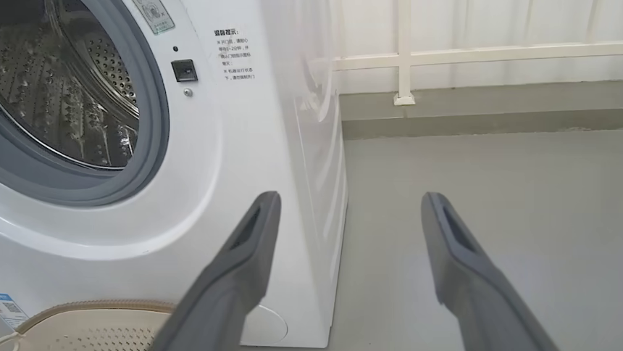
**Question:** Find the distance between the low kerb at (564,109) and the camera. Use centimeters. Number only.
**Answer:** 99.0

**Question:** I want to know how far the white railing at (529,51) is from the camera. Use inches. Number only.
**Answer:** 38.6

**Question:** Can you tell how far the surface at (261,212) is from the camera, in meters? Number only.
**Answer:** 0.096

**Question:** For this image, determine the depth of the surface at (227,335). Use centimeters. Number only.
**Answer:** 7.1

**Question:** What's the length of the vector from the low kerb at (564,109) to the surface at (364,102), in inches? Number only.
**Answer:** 23.9

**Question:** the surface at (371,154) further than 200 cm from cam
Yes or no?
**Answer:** no

